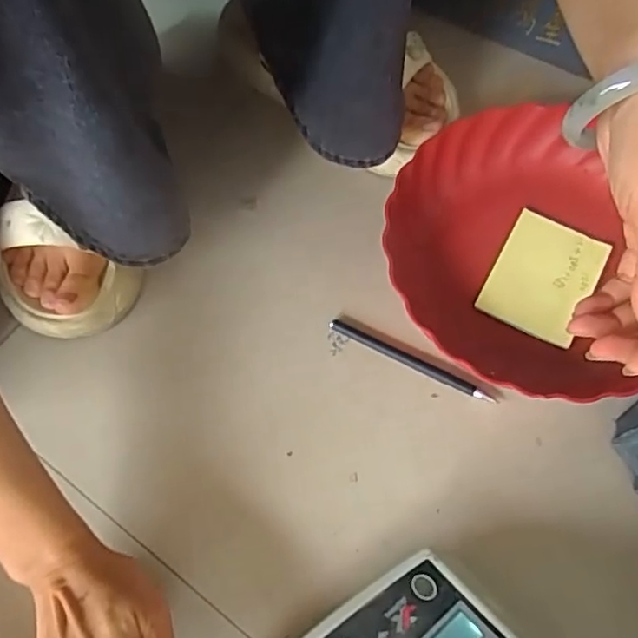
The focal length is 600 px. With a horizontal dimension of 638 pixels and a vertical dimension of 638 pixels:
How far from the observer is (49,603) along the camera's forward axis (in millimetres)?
344

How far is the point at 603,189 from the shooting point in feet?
1.674

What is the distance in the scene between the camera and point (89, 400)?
456mm

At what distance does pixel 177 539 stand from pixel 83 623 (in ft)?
0.293

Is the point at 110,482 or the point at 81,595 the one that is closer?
the point at 81,595

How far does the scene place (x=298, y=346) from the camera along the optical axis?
46.7 cm

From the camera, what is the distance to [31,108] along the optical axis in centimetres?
24.7

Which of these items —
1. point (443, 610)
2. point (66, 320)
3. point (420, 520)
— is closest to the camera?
point (443, 610)

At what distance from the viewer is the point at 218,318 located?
0.475 m

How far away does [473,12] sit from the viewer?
22.58 inches

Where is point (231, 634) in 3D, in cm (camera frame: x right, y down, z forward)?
(-5.7, 20.6, 38.7)

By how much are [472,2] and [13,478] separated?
1.801 ft

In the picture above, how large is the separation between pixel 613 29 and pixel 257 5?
30.3cm

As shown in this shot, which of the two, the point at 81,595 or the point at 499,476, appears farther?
the point at 499,476

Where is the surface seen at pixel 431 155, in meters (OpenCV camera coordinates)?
(0.093, -0.135, 0.495)

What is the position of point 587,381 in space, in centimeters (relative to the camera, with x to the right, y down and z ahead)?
(19.8, 4.6, 43.7)

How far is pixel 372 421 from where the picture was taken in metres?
0.443

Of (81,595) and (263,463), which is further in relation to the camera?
(263,463)

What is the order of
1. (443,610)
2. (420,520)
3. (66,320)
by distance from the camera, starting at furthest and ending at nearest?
(66,320), (420,520), (443,610)

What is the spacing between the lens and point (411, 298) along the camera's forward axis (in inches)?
16.92

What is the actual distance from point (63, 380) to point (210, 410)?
4.64 inches

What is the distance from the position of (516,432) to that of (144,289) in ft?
1.019

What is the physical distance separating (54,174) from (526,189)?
1.238 feet
